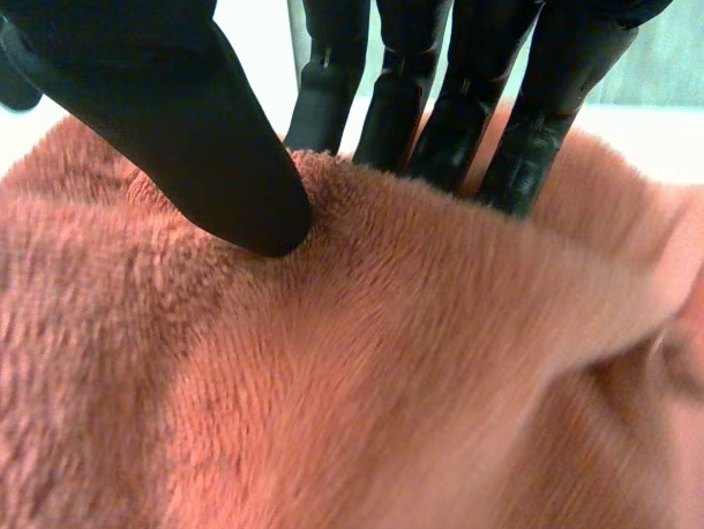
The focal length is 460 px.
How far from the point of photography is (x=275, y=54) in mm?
874

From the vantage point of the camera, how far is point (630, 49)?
582 millimetres

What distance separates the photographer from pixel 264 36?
844 mm

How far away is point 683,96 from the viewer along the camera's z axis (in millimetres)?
568

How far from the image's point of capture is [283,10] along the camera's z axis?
0.862 m

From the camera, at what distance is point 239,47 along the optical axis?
2.655 feet

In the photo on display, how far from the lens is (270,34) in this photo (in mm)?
852
